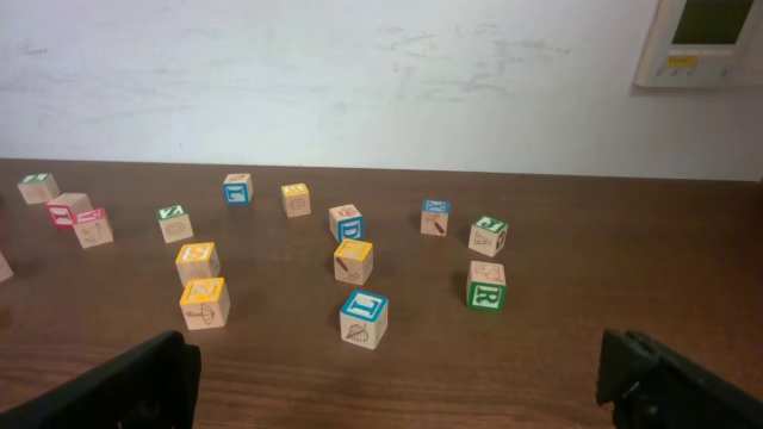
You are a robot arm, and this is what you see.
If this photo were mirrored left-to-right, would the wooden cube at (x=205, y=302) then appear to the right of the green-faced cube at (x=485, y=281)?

Yes.

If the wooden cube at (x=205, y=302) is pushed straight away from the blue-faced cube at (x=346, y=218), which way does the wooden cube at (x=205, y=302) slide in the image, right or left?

Left.

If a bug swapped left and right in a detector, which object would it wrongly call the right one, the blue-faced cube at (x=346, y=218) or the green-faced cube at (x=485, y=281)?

The blue-faced cube.

